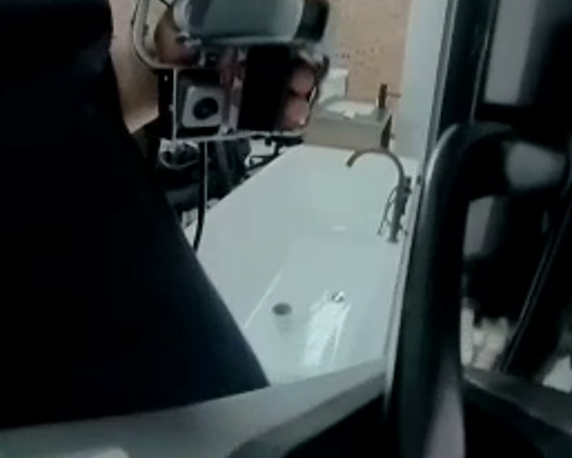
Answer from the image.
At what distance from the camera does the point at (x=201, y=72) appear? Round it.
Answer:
Roughly 24cm
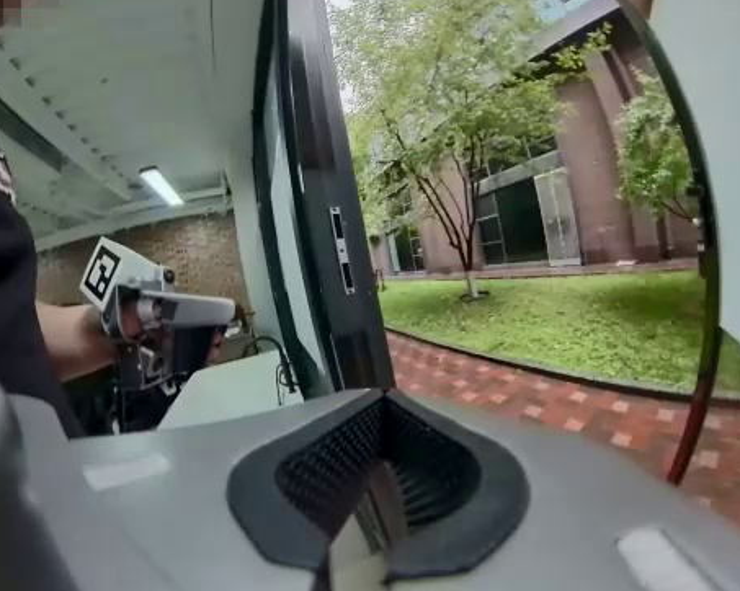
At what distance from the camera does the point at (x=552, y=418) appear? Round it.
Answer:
Roughly 122cm
